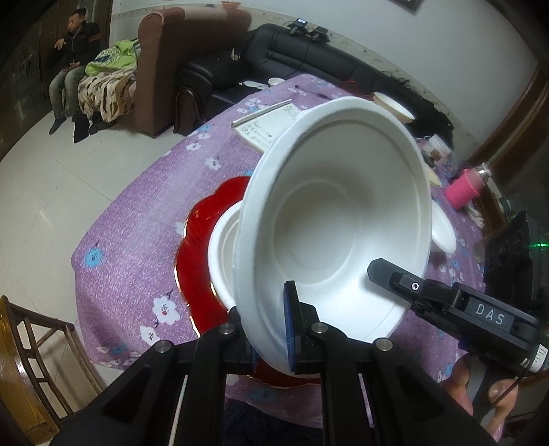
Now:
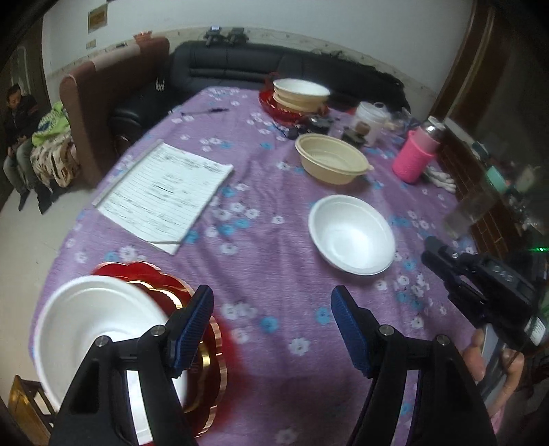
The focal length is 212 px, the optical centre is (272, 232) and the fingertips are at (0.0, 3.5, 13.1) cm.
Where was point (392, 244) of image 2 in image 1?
[454, 243]
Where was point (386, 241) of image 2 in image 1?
[450, 239]
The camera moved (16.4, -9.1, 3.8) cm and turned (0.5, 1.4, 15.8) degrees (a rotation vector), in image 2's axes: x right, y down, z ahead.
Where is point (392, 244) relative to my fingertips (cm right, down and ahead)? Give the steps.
Match in image 1: (454, 243)
Lens distortion: too large to triangulate
Depth by eye ≈ 26.3 cm
Right of the camera ≈ 16.9 cm
Down from the camera ≈ 1.7 cm
Offset = (right, down, depth) - fingertips = (16.9, 1.7, 26.3) - (0.0, 3.5, 13.1) = (16.9, -1.8, 13.2) cm
Between the fingers? no
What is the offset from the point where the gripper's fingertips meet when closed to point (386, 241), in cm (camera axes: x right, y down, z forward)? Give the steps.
Match in image 1: (450, 239)
Lens distortion: too large to triangulate
Depth by eye ≈ 27.2 cm
Right of the camera ≈ 16.3 cm
Down from the camera ≈ 1.4 cm
Offset = (right, down, depth) - fingertips = (16.3, 1.4, 27.2) - (0.0, 3.5, 13.1) = (16.3, -2.1, 14.1) cm
Between the fingers? no
